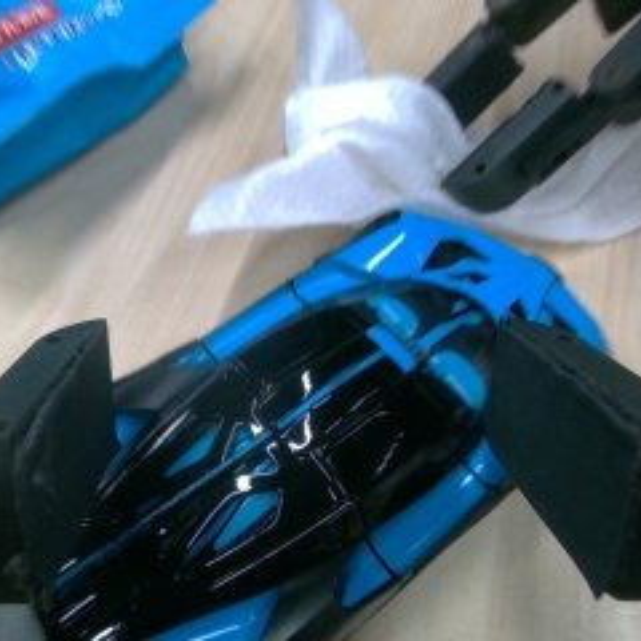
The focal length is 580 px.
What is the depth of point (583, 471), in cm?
7.2
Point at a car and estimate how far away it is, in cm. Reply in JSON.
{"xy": [303, 471], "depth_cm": 10.2}
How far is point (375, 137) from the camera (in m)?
0.155
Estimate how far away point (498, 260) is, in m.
0.147
